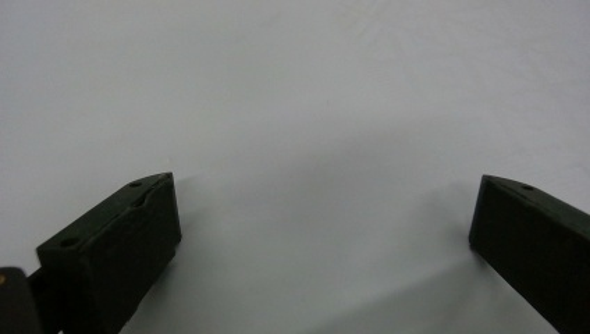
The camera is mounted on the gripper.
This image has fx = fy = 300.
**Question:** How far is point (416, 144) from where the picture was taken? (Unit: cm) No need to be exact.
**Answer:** approx. 12 centimetres

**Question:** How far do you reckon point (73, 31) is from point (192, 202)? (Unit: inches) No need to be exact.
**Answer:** approx. 5 inches

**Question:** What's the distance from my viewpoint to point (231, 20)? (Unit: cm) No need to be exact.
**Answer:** approx. 15 centimetres

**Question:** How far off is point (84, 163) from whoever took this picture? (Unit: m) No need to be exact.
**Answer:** approx. 0.12 metres

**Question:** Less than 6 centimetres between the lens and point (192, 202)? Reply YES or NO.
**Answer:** NO

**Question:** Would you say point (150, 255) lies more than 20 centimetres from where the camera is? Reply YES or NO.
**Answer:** NO

